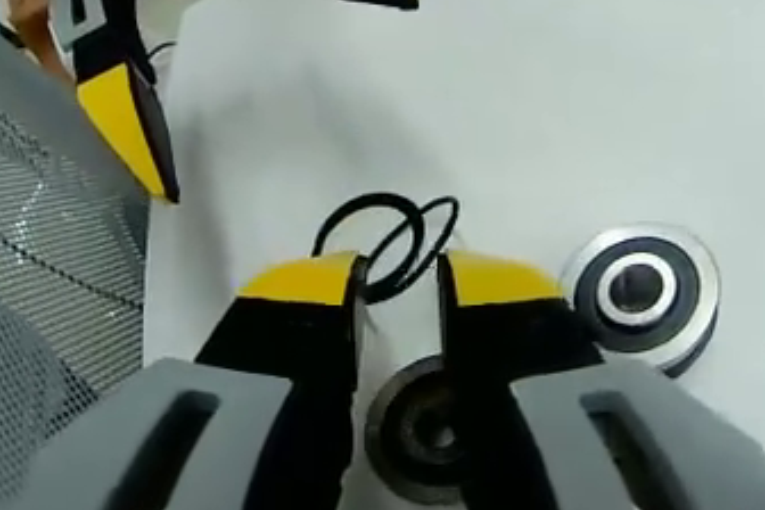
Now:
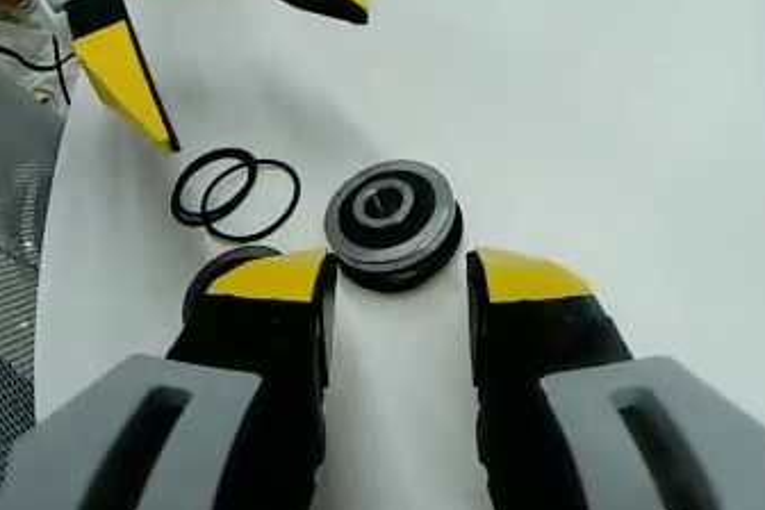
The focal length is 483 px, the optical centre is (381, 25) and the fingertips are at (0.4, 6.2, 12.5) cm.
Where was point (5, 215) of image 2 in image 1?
[91, 252]
